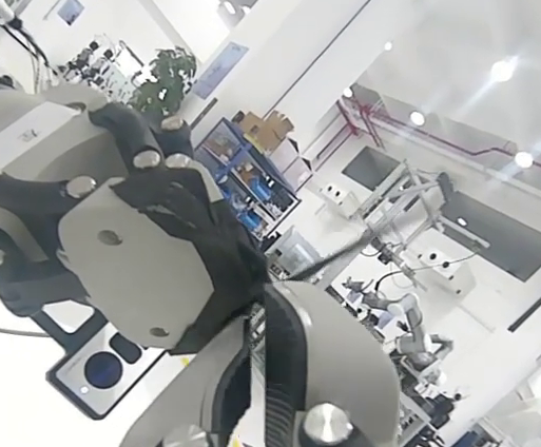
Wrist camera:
farther from lens, the spot at pixel (70,200) or the spot at pixel (528,220) ... the spot at pixel (528,220)
more distant of the spot at pixel (242,330) / the spot at pixel (211,133) ... the spot at pixel (211,133)
the spot at pixel (443,39) depth estimate ... 22.5 feet
less depth (the spot at pixel (493,193) vs the spot at pixel (105,112)) ... the spot at pixel (105,112)
measured distance the spot at pixel (242,330) to the spot at pixel (105,112) ... 0.3 feet
